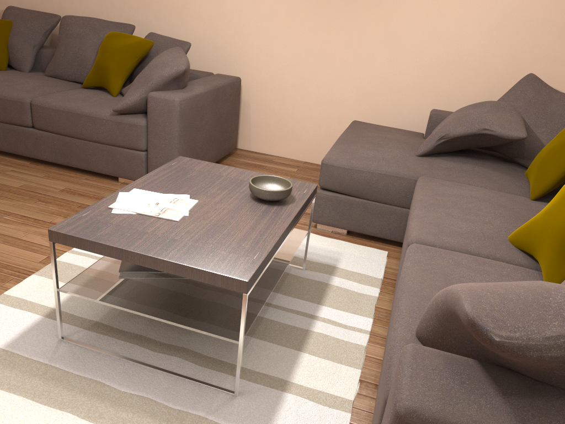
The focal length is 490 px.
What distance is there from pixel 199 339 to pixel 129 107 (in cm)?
203

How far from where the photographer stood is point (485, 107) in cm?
336

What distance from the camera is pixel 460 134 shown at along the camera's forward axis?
320 cm

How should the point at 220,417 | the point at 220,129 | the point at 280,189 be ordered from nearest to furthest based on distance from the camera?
1. the point at 220,417
2. the point at 280,189
3. the point at 220,129

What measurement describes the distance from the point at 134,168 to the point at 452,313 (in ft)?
10.0

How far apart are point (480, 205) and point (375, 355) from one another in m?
1.01

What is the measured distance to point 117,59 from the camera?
4.02 meters

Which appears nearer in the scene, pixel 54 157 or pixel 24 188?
pixel 24 188

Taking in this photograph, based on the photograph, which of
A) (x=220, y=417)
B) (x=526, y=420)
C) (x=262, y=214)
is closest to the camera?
(x=526, y=420)

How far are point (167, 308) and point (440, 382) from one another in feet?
4.11

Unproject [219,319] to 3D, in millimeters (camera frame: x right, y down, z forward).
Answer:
(-258, 441, 2012)

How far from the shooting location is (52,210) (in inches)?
131

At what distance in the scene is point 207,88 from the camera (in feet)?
12.8

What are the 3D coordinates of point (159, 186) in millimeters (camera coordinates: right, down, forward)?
(-624, -130, 2474)

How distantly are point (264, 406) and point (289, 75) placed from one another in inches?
133

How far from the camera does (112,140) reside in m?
3.73

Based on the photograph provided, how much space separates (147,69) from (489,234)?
267 centimetres

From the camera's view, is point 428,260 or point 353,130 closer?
point 428,260

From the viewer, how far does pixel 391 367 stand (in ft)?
4.82

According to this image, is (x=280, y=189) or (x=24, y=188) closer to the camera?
(x=280, y=189)

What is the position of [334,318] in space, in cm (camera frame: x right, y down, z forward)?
(27, 55, 254)

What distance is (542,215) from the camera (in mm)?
2101

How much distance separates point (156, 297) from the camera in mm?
2100
